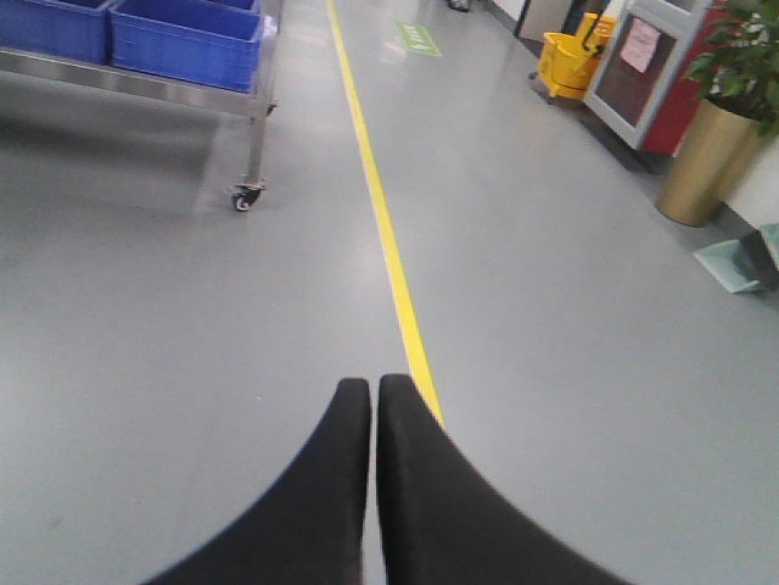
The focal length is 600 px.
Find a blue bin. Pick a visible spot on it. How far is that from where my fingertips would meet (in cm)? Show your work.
Where the fingertips would meet: pixel (377, 416), depth ≈ 12.0 cm
Blue bin: pixel (196, 42), depth ≈ 176.3 cm
Ahead = object depth - fingertip depth = 176.3 - 12.0 = 164.3 cm
Right of the fingertips ≈ -52.3 cm
Down from the fingertips ≈ -68.2 cm
Straight-line distance = √(ahead² + right² + down²) = √(164.3² + (-52.3)² + (-68.2)²) = 185.4 cm
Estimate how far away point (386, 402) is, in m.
0.103
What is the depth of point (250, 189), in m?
1.977
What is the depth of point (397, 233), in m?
2.138
